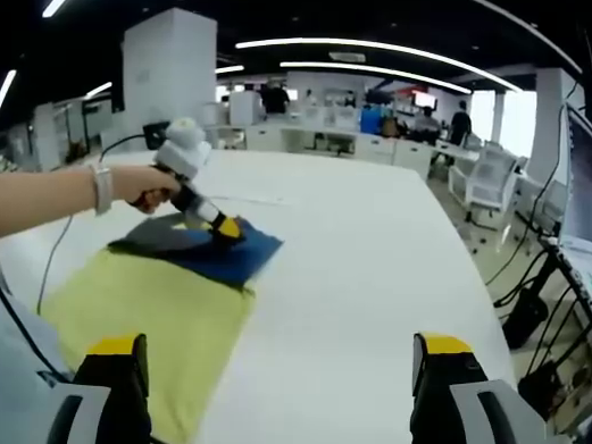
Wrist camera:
Range to the yellow template at (x=148, y=321)? Use centimetres.
About 26.4 centimeters.

How much more depth does the spot at pixel (x=368, y=103) have than the spot at pixel (x=419, y=239)? Use centimetres.
About 513.6 centimeters.

I want to know how far the spot at pixel (x=259, y=235) is from the camera. Use centimetres.
About 46.9 centimeters.

Given the spot at pixel (x=361, y=36) and the spot at pixel (x=166, y=400), return the one closer to the camera.
The spot at pixel (x=166, y=400).

